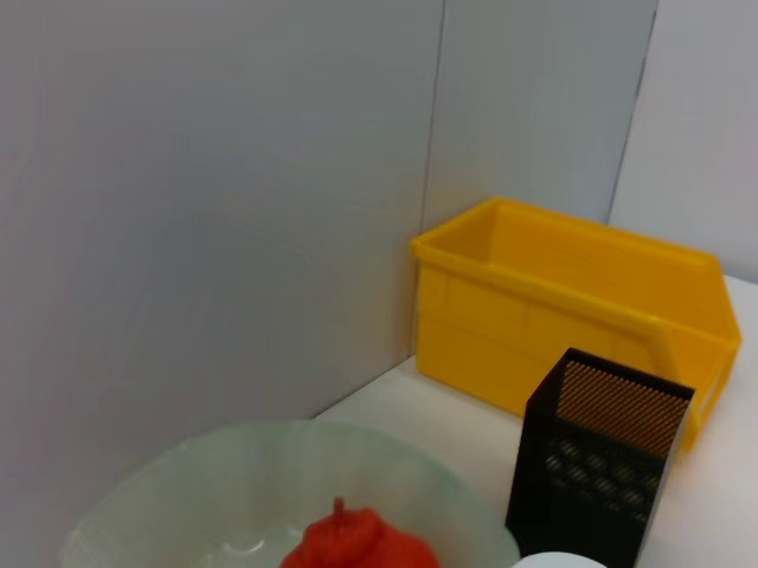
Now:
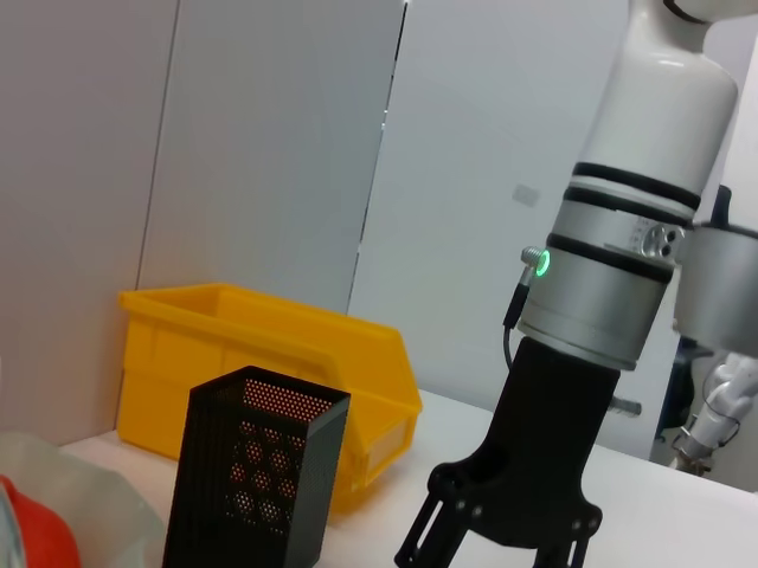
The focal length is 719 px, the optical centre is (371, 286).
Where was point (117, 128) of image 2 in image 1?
[401, 70]
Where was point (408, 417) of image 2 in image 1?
[727, 355]
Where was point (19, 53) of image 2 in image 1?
[308, 27]
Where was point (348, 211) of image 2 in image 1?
[625, 69]
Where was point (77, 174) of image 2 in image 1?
[367, 134]
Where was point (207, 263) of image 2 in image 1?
[484, 179]
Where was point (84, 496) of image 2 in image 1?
[426, 493]
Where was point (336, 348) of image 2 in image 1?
[637, 273]
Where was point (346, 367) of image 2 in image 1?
[648, 293]
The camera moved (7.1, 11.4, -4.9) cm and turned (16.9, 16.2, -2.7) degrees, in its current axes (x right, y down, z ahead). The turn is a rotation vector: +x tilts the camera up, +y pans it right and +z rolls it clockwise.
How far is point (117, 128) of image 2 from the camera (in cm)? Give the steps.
In image 1: (401, 70)
Lens distortion: small
With the camera's turn undone = (401, 70) rotated by (-16.9, -16.2, 2.7) degrees = (201, 284)
Shift in y = 284 - 128 = 156 px
Pixels from centre = 284 - 286 = -2 px
Depth = (focal length × move down - pixels from centre × move ahead) / shift = (719 × 11.4 - (-2) × (-4.9)) / 156 = (8196.6 - 9.8) / 156 = 8186.8 / 156 = 52.5 cm
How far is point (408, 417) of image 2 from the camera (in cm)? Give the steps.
In image 1: (727, 355)
Lens distortion: small
With the camera's turn undone = (727, 355) rotated by (-16.9, -16.2, 2.7) degrees = (507, 578)
Shift in y = 578 - 417 = 161 px
Pixels from centre = 578 - 286 = 292 px
Depth = (focal length × move down - pixels from centre × move ahead) / shift = (719 × 11.4 - 292 × (-4.9)) / 161 = (8196.6 - (-1430.8)) / 161 = 9627.4 / 161 = 59.8 cm
